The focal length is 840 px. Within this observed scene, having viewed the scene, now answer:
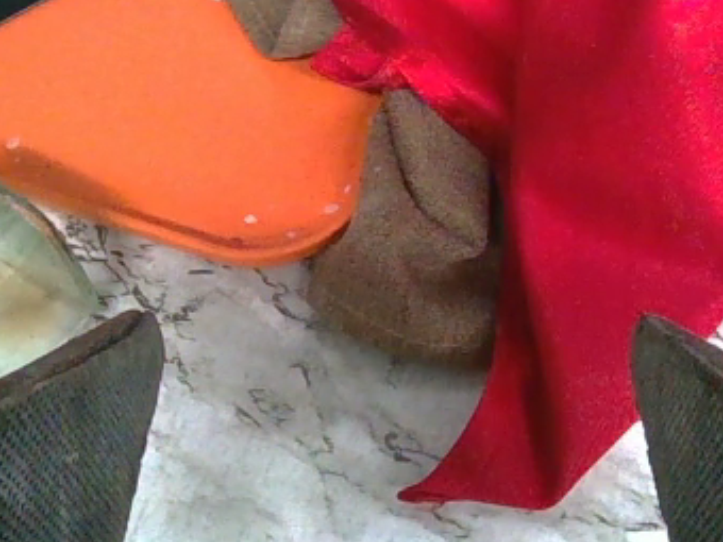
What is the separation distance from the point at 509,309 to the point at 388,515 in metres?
0.06

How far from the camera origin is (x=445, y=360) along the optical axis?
227 mm

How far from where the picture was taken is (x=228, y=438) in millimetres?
227

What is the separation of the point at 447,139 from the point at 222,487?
11.3 cm

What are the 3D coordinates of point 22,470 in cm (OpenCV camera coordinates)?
(-3.9, 2.3, 9.8)

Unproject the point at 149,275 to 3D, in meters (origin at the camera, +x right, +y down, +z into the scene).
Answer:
(-0.063, 0.001, 0.254)

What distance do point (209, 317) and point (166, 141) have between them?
0.07 m

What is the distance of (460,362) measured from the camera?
0.23m

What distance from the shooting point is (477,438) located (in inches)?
7.80

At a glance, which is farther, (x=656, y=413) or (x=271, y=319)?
(x=271, y=319)

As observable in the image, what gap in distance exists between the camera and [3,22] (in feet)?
1.00

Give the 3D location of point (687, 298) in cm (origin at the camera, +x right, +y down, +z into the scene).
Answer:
(7.7, 0.7, 19.4)

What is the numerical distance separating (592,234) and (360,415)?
0.08 metres

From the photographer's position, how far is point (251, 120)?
0.28 metres

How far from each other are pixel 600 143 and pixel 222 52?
0.506ft

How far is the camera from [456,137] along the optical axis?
239 millimetres

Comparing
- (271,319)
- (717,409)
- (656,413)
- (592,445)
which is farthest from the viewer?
(271,319)

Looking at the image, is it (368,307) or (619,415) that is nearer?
(619,415)

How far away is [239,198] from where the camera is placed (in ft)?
0.86

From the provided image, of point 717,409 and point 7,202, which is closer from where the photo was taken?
point 717,409

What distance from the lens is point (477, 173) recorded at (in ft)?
0.78

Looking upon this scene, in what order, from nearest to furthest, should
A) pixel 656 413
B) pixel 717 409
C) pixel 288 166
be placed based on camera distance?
pixel 717 409
pixel 656 413
pixel 288 166

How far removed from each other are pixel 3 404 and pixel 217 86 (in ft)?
0.66
